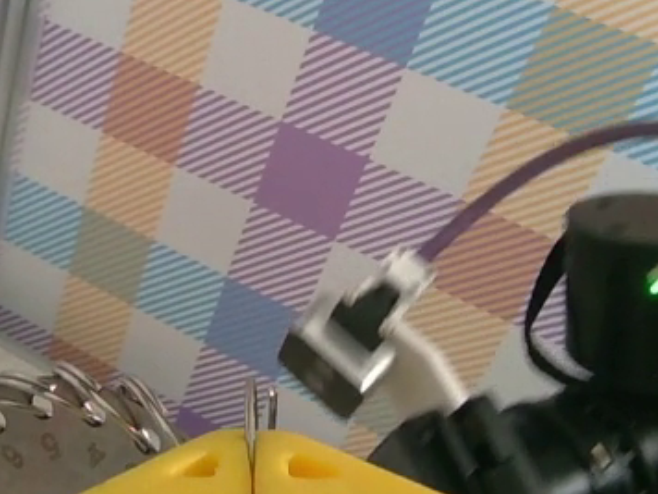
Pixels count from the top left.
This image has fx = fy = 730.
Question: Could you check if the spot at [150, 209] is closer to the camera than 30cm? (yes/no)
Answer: No.

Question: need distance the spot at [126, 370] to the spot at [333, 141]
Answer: 37.5cm.

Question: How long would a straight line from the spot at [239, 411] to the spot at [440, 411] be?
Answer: 57.9cm.

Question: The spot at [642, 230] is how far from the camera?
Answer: 27.2cm.

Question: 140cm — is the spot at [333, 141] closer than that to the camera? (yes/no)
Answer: Yes.

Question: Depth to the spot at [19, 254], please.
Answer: 80.9cm.

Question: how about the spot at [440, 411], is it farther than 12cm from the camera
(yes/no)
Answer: Yes.

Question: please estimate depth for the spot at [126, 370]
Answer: 82.8cm.

